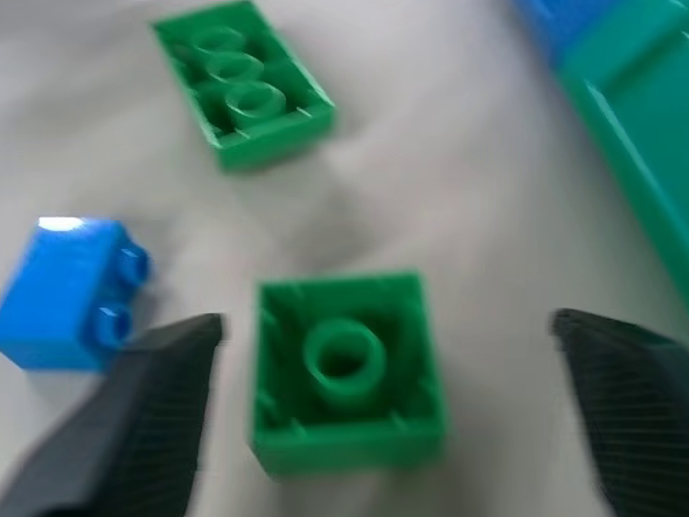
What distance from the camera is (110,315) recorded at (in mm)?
115

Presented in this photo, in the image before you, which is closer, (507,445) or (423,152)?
(507,445)

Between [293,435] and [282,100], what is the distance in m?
0.10

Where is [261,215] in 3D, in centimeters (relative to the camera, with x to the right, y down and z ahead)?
(-2.2, -1.1, 14.7)

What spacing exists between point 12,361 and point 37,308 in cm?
1.7

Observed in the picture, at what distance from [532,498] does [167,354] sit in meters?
0.07

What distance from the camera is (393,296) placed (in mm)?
104

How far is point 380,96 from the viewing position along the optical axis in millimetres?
173

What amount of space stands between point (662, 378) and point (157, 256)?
11.5cm

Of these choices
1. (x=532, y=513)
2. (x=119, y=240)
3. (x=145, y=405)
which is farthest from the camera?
(x=119, y=240)

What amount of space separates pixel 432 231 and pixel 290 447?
0.07 metres

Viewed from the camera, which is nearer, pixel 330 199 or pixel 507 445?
pixel 507 445

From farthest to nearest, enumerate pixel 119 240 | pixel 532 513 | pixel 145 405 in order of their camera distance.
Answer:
pixel 119 240, pixel 532 513, pixel 145 405

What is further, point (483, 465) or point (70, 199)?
point (70, 199)

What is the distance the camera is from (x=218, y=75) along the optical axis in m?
0.16

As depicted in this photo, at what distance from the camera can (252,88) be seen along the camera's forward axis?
153 millimetres

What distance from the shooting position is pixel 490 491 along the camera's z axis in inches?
3.88

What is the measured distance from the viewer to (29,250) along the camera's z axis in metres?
0.12

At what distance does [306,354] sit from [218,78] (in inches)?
3.64

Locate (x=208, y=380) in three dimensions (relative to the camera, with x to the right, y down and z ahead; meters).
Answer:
(-0.022, 0.020, 0.090)

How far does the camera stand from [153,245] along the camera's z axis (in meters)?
0.14

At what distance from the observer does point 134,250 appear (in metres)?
0.13

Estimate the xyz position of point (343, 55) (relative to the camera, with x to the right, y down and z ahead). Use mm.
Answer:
(0, -69, 188)
